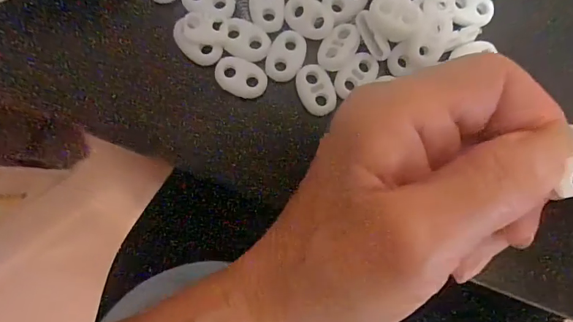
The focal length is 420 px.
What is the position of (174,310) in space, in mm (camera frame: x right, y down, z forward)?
(-55, 73, 204)

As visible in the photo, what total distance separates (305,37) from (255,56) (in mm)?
24

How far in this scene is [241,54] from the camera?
18.1 centimetres

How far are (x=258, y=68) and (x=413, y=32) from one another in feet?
0.22

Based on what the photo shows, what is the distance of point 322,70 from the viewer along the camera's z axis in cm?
18.2

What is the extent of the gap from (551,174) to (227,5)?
139 millimetres

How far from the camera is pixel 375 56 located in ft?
0.59

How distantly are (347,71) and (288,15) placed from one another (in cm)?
3.5

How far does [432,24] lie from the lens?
17.4 centimetres

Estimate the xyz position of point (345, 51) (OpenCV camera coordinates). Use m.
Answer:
(0.025, -0.047, 0.179)

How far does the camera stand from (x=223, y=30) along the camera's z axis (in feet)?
0.59

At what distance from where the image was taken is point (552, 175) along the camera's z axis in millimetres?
117

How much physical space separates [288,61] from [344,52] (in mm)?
24

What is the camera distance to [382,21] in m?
0.17

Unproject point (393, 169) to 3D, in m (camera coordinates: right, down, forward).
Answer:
(0.032, 0.002, 0.121)

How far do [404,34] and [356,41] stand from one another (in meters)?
0.02

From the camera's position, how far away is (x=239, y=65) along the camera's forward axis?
180 millimetres

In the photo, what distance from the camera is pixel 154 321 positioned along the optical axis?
20.0 centimetres
